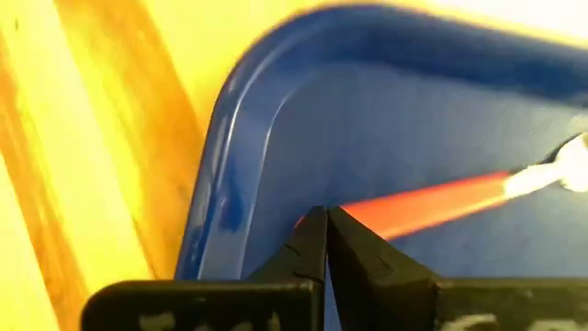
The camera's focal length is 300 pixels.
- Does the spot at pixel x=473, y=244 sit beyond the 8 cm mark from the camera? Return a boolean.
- True
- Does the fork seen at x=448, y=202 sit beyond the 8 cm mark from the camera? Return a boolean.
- True
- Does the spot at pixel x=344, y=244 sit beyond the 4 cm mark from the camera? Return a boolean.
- True
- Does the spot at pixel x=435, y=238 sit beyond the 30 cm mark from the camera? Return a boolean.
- False
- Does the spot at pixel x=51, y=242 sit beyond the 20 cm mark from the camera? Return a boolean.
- False
